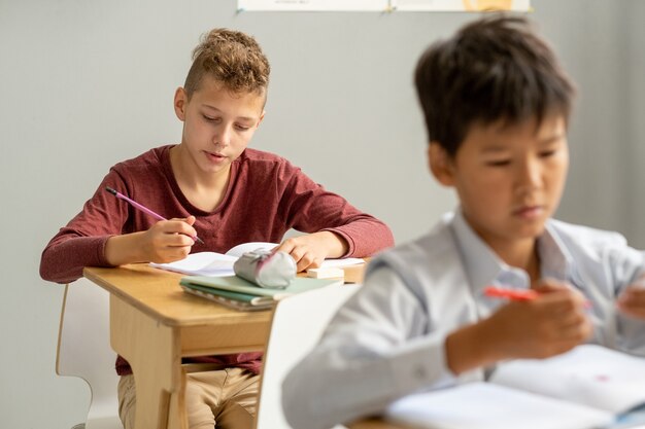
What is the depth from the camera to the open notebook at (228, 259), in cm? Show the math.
Opposite edges: (172, 271), (363, 259)
Physical size parallel to the image plane ≈ 28.2 cm
Size in pixels = √((363 - 172)² + (271 - 259)²) = 191 px
Focal length ≈ 1540 px
Distance = focal length × physical size / size in pixels = 1540 × 28.2 / 191 = 227.4 cm
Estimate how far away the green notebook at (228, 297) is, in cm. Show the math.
Opposite edges: (182, 289), (273, 306)
Physical size parallel to the image plane ≈ 12.0 cm
Size in pixels = √((273 - 182)² + (306 - 289)²) = 93 px
Distance = focal length × physical size / size in pixels = 1540 × 12.0 / 93 = 198.7 cm
